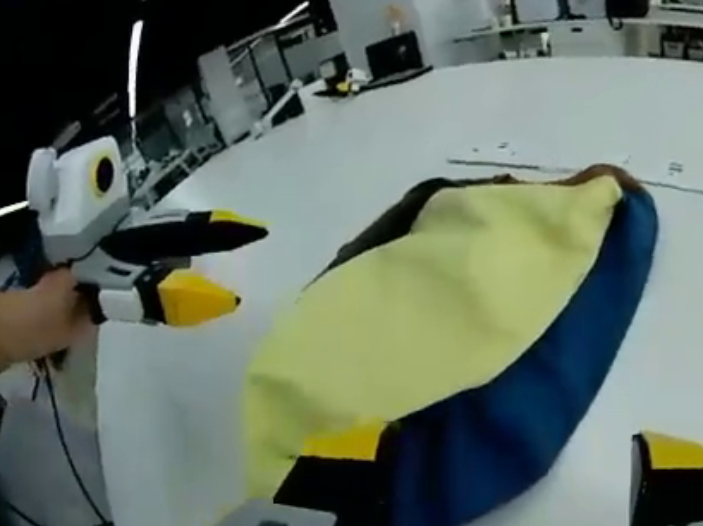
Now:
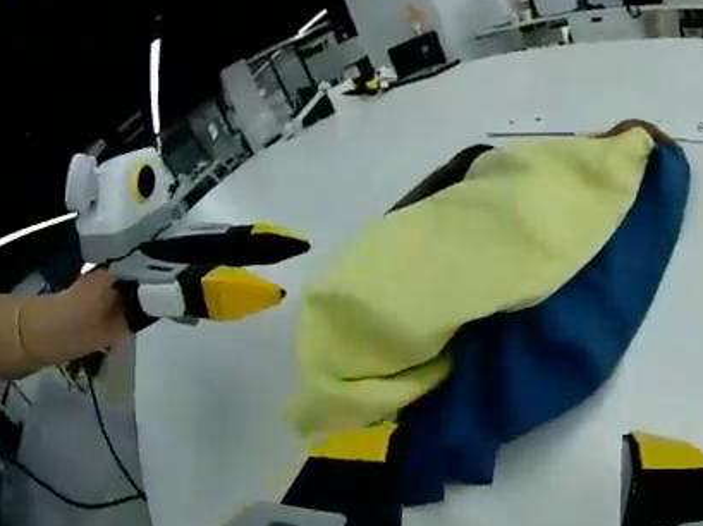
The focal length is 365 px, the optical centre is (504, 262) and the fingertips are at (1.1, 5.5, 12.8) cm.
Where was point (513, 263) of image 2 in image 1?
[461, 336]
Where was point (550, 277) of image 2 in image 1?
[500, 351]
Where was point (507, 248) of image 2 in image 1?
[456, 318]
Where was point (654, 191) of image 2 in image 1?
[618, 246]
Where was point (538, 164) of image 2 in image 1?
[495, 215]
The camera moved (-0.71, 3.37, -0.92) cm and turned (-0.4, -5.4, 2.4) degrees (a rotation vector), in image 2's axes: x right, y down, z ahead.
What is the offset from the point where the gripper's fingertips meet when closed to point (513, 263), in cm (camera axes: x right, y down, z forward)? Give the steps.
Match in image 1: (461, 336)
Lens distortion: small
Corrected for the turn = (461, 336) rotated by (0.4, 5.4, -2.4) degrees = (499, 334)
Parallax in y = 334 - 263 = 71 px
Pixels from centre = 334 - 262 = 72 px
Depth = (focal length * move down - pixels from centre * move ahead) / parallax = (365 * 3.37 - 72 * (-0.92)) / 71 = (1230.05 - (-66.24)) / 71 = 1296.29 / 71 = 18.3 cm
Right of the camera = (x - centre x) * depth / focal length = (513 - 504) * 18.3 / 365 = 0.5 cm
Down from the camera = (y - centre y) * depth / focal length = (263 - 262) * 18.3 / 365 = 0.1 cm
Offset = (right, down, depth) - fingertips = (0.5, 0.1, 18.3) - (1.1, 5.5, 12.8) = (-0.6, -5.4, 5.5) cm
Between the fingers? no
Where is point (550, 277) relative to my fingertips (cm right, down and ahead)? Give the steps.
Match in image 1: (500, 351)
Lens distortion: small
Corrected for the turn = (500, 351) rotated by (0.4, 5.4, -2.4) degrees = (538, 348)
Parallax in y = 348 - 277 = 71 px
Pixels from centre = 348 - 262 = 86 px
Depth = (focal length * move down - pixels from centre * move ahead) / parallax = (365 * 3.37 - 86 * (-0.92)) / 71 = (1230.05 - (-79.12)) / 71 = 1309.17 / 71 = 18.4 cm
Right of the camera = (x - centre x) * depth / focal length = (550 - 504) * 18.4 / 365 = 2.3 cm
Down from the camera = (y - centre y) * depth / focal length = (277 - 262) * 18.4 / 365 = 0.8 cm
Offset = (right, down, depth) - fingertips = (2.3, 0.8, 18.4) - (1.1, 5.5, 12.8) = (1.2, -4.7, 5.6) cm
Between the fingers? no
